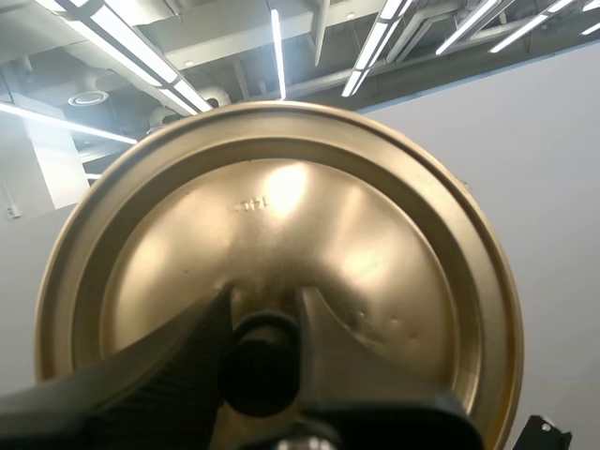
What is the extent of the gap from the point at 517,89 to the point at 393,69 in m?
5.05

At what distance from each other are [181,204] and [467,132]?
0.44m

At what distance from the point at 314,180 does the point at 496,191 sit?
420 millimetres

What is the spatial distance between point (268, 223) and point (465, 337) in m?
0.09

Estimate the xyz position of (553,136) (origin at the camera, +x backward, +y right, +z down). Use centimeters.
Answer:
(-47.9, 32.8, -11.7)

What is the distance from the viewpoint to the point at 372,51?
12.005 feet

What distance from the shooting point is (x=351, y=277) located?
5.46 inches

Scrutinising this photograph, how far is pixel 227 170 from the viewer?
14.6 cm

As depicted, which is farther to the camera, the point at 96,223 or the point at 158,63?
the point at 158,63

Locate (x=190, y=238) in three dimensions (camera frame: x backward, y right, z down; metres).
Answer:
(-0.141, -0.045, 0.006)

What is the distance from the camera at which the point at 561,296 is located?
0.49 metres

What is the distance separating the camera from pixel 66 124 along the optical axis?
3422mm

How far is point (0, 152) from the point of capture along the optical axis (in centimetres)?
334.8

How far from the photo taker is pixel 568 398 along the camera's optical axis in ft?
1.69

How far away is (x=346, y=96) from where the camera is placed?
488.5cm

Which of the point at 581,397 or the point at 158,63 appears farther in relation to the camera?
the point at 158,63

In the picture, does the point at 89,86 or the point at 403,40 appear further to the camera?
the point at 403,40
